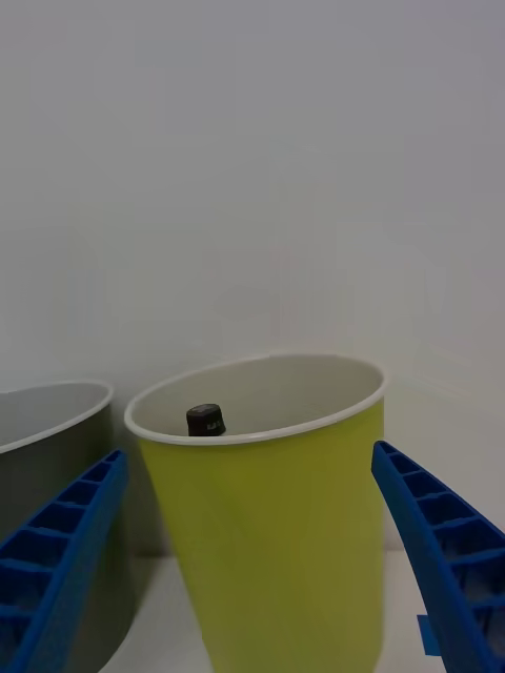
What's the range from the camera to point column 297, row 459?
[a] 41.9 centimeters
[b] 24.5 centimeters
[b]
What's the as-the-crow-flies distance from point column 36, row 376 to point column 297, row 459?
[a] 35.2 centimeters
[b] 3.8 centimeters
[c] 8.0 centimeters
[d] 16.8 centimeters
[a]
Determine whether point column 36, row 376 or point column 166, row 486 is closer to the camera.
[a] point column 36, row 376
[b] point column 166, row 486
[b]
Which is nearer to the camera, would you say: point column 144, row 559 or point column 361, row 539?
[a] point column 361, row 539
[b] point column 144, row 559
[a]
